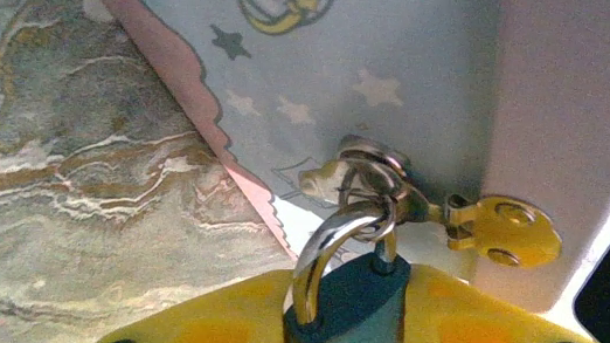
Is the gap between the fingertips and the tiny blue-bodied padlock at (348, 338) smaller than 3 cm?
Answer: yes
